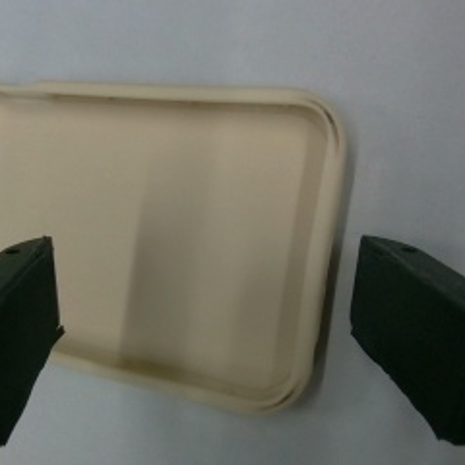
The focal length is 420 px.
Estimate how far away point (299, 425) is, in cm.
11.3
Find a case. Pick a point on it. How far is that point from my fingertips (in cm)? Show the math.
Where the fingertips would meet: at (207, 260), depth ≈ 11.4 cm
Case: at (150, 233), depth ≈ 12.7 cm
Forward = object depth - fingertip depth = 12.7 - 11.4 = 1.3 cm
Right of the fingertips ≈ -1.6 cm
Down from the fingertips ≈ -0.7 cm
Total distance = √(forward² + right² + down²) = √(1.3² + (-1.6)² + (-0.7)²) = 2.2 cm
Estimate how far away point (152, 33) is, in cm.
12.8
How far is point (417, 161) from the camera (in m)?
0.103
